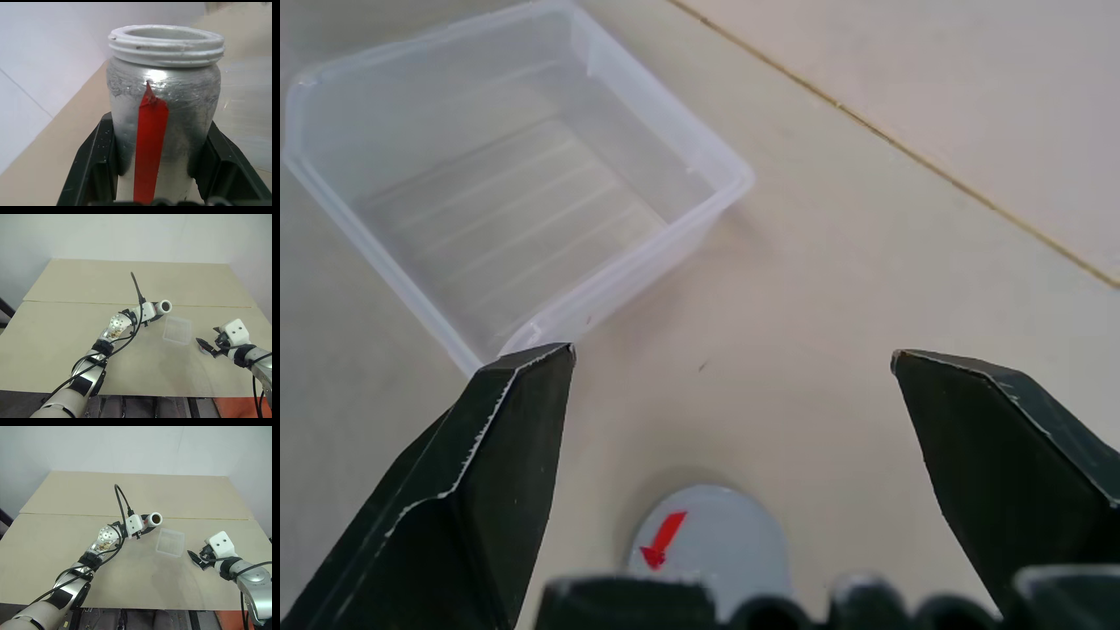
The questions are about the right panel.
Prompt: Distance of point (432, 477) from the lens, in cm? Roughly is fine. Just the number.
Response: 6

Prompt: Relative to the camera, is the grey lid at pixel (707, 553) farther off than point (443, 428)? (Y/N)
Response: Y

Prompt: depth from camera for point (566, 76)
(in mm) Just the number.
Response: 230

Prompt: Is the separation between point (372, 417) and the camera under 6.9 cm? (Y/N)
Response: N

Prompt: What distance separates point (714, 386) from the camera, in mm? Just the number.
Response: 179

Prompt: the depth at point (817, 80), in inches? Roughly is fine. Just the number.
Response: 11

